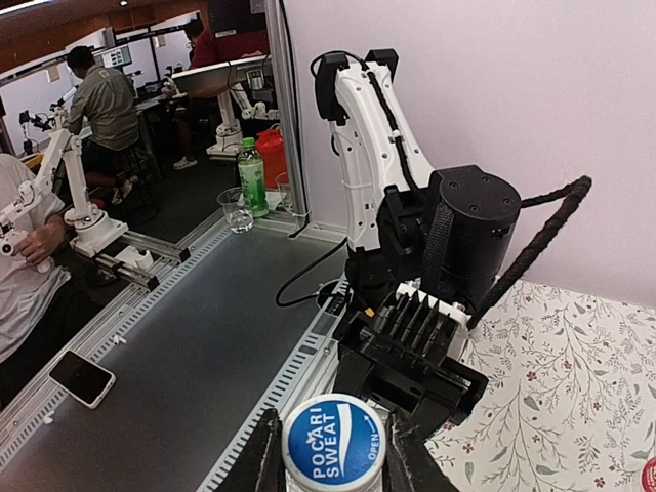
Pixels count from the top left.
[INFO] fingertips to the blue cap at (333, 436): 1.9cm.
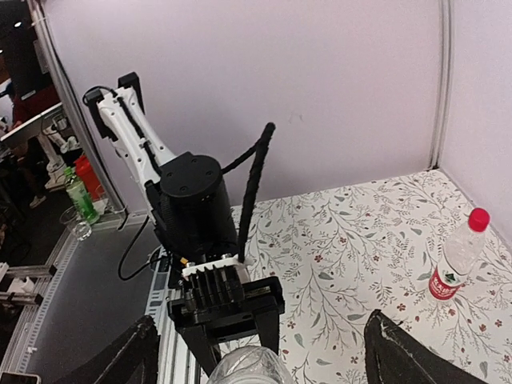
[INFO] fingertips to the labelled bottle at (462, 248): 37.8cm.
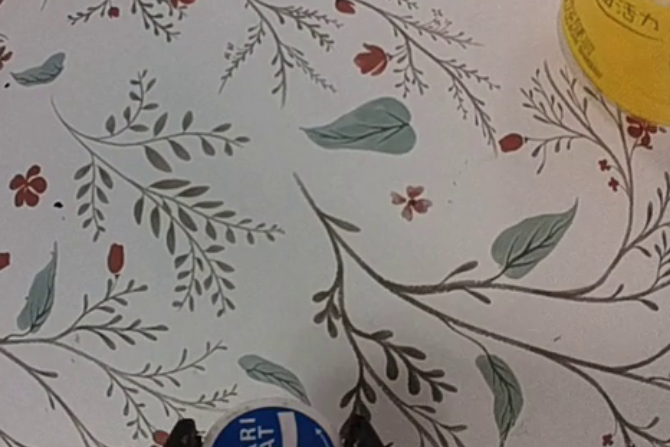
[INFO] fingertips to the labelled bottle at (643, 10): 14.0cm.
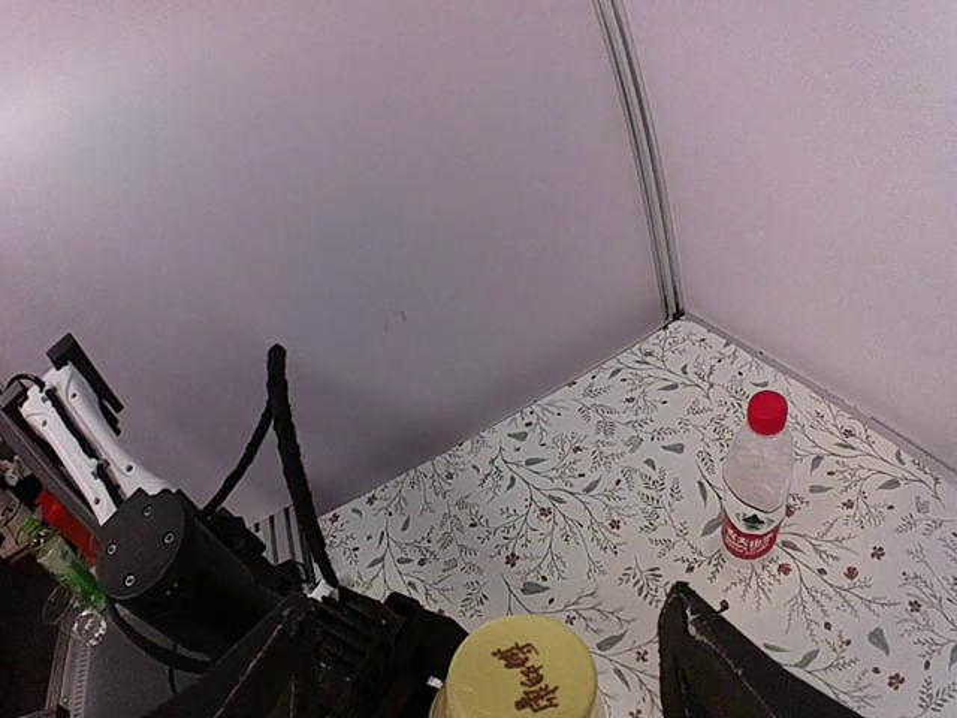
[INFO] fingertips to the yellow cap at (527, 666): 1.4cm.
